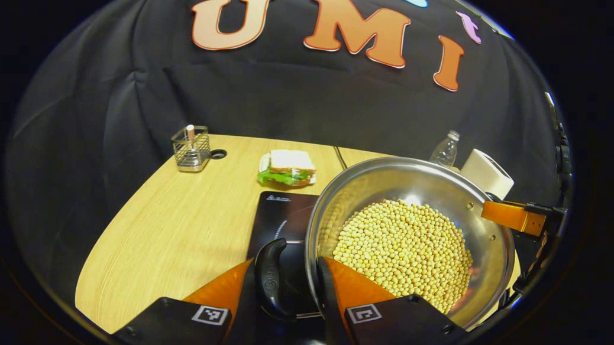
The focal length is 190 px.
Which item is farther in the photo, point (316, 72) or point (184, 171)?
point (316, 72)

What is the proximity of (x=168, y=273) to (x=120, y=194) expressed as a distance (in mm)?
526

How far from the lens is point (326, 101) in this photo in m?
0.608

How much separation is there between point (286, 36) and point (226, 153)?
0.473 metres

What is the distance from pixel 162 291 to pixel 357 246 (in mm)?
280

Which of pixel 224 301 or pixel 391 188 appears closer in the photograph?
pixel 224 301

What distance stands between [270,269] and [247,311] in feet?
0.153

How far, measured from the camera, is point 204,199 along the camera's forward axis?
35.1cm

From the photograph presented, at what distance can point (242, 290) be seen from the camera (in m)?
0.082

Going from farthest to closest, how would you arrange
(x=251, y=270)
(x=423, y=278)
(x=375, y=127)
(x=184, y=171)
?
(x=375, y=127) > (x=184, y=171) > (x=423, y=278) > (x=251, y=270)

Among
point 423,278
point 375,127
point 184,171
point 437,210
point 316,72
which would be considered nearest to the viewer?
point 423,278

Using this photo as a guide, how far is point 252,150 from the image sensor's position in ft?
1.902

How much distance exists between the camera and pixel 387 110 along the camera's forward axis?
61.9 centimetres

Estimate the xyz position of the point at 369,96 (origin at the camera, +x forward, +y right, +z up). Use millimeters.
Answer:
(589, 228, 298)

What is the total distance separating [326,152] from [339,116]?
15.8 centimetres

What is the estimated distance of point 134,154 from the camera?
48.0 centimetres

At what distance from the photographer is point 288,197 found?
35.0 cm

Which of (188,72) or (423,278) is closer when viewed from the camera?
(423,278)

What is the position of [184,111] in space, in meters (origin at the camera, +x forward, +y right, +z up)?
(0.602, -0.481, 0.284)

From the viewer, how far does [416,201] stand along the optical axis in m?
0.257

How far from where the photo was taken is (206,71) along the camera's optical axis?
19.96 inches

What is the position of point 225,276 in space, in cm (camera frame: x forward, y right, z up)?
(9.7, -5.1, -7.8)

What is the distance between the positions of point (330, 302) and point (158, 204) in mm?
394
